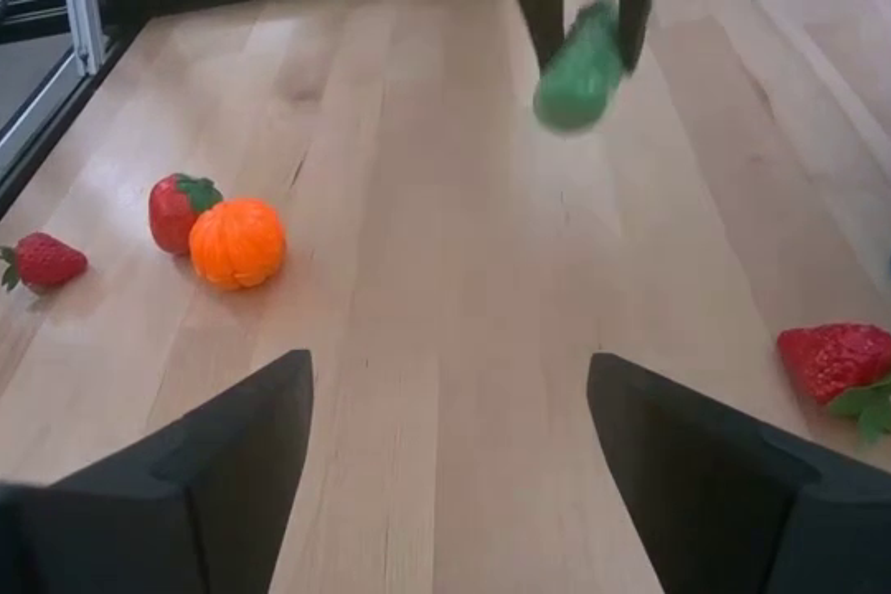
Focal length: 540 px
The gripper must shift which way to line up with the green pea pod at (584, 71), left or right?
right
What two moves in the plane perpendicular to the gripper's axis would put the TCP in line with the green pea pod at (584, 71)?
6.1 cm right, then 6.4 cm up
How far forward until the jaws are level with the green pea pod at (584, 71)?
13.8 cm
